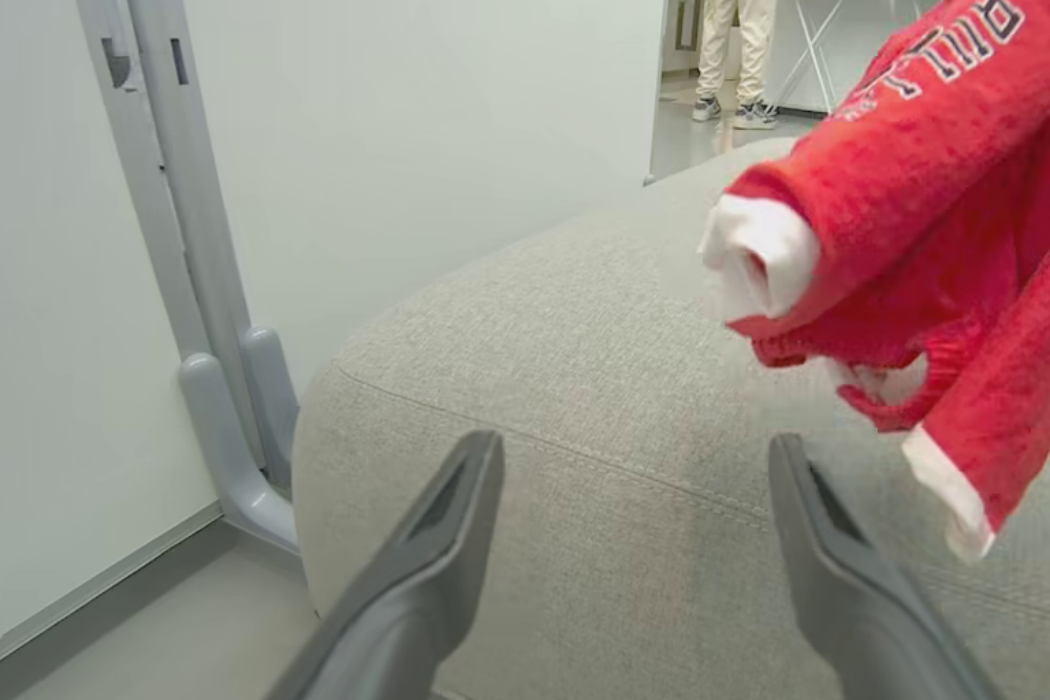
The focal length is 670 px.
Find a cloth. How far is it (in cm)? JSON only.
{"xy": [752, 3], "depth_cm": 316.5}
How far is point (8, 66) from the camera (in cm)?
42.8
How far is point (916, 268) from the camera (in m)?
0.228
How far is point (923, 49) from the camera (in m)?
0.191
